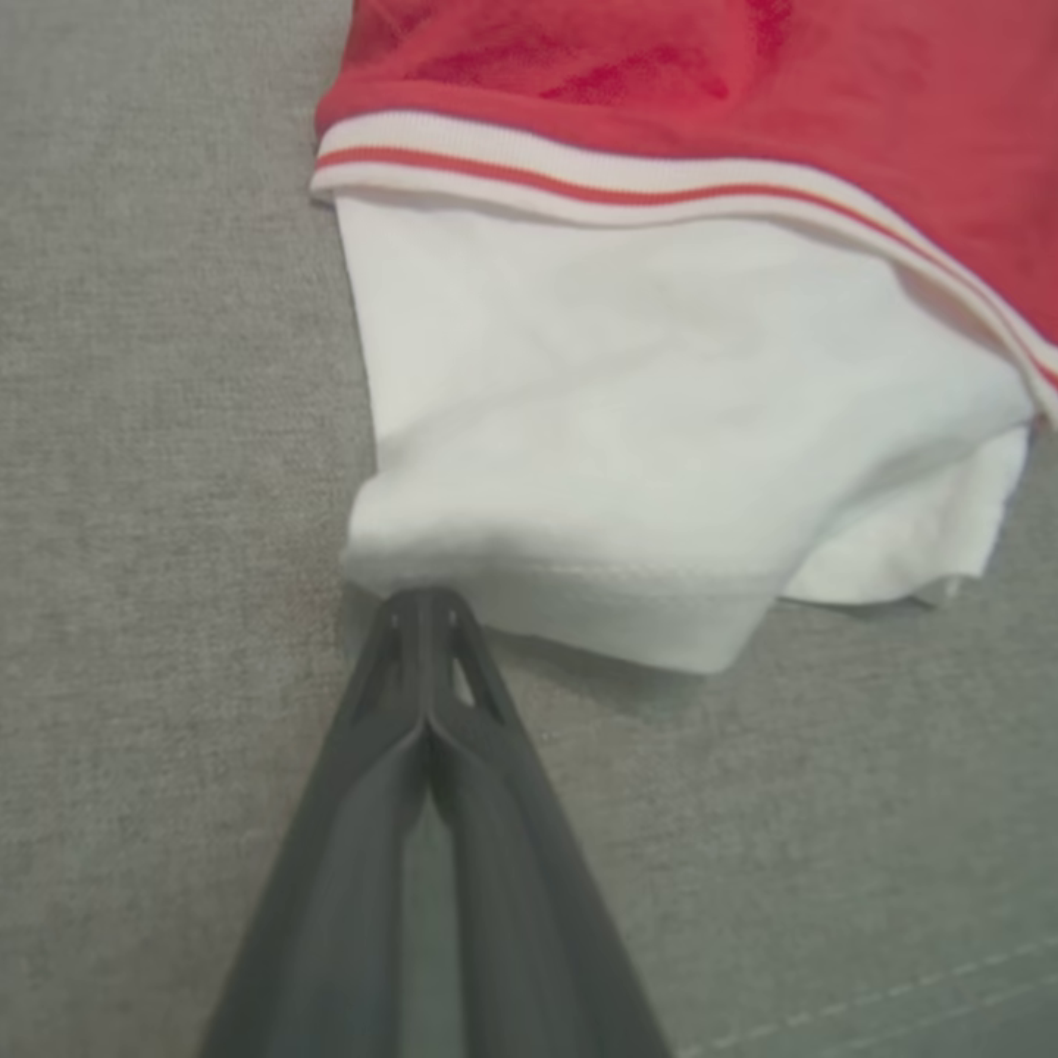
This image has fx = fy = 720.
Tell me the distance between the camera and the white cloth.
The camera is 10.5 centimeters from the white cloth.
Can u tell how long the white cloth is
Roughly 11.4 centimeters.
